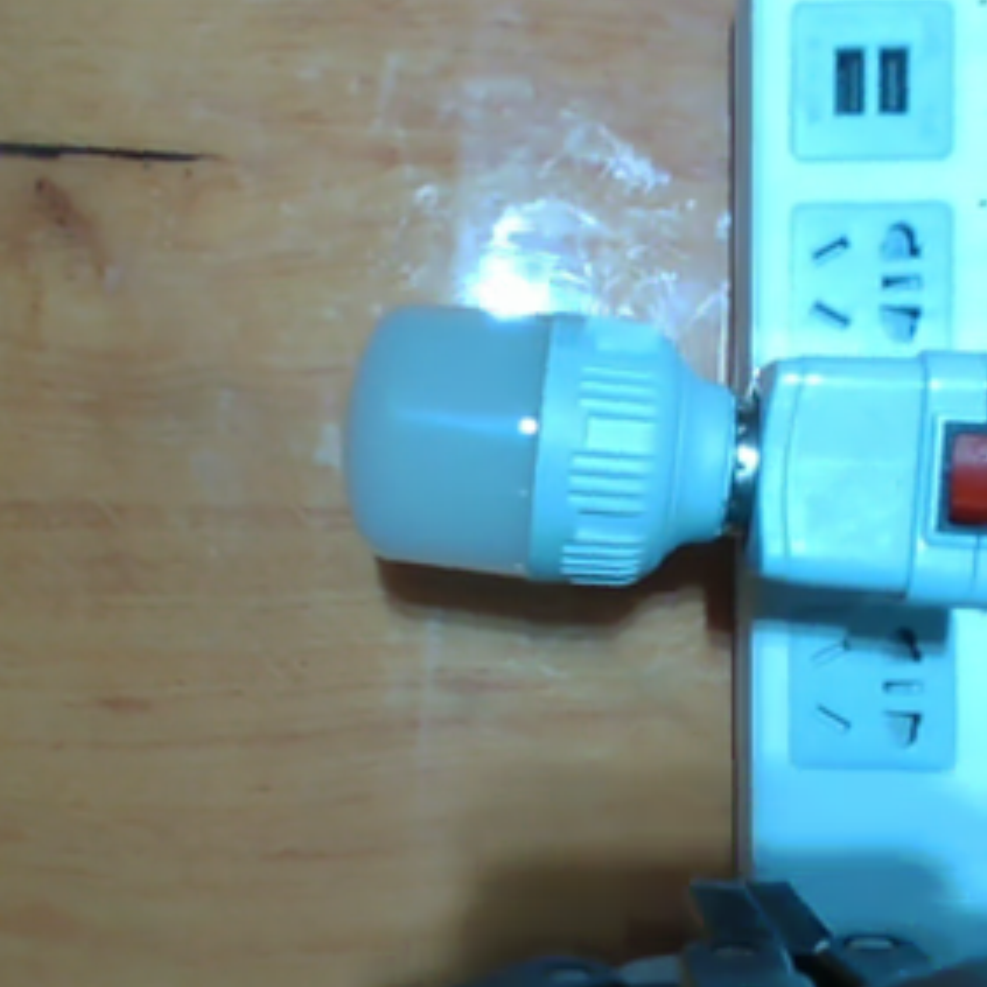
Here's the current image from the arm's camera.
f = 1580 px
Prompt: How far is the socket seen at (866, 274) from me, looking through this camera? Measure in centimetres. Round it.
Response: Somewhere near 33 cm.

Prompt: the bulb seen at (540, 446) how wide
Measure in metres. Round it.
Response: I'd estimate 0.05 m.

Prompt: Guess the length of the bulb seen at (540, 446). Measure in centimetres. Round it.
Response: Roughly 7 cm.

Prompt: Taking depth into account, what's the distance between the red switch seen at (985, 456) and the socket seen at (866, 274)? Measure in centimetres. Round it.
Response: Roughly 8 cm.

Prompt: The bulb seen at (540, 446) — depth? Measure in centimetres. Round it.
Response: About 27 cm from the camera.

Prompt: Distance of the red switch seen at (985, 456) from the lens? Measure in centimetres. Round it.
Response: That's 26 cm.

